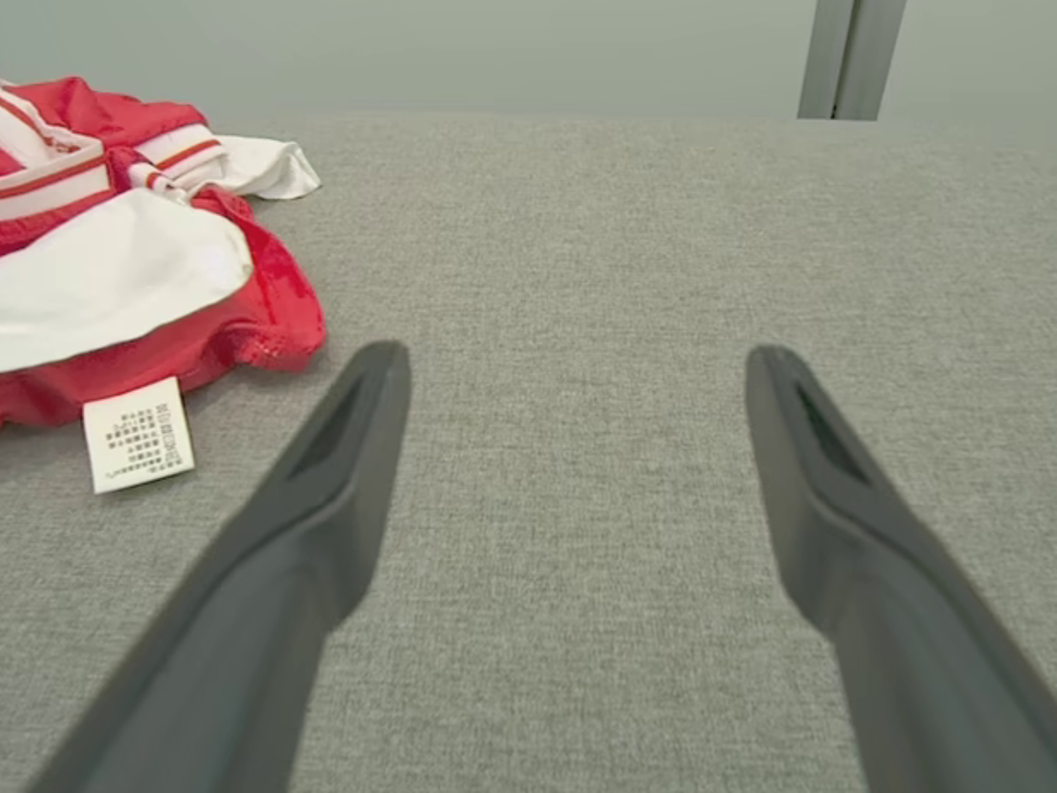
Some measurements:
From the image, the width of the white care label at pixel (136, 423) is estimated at 0.027m.
